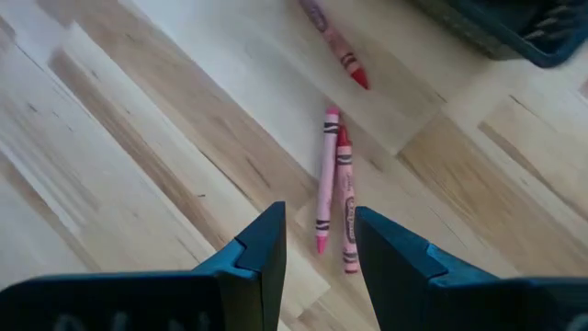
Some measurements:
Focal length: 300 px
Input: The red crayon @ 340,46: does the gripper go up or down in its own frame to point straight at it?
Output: up
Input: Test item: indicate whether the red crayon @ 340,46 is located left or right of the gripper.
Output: right
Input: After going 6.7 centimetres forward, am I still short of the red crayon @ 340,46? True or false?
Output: true
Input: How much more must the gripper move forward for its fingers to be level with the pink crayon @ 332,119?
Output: 0.088 metres
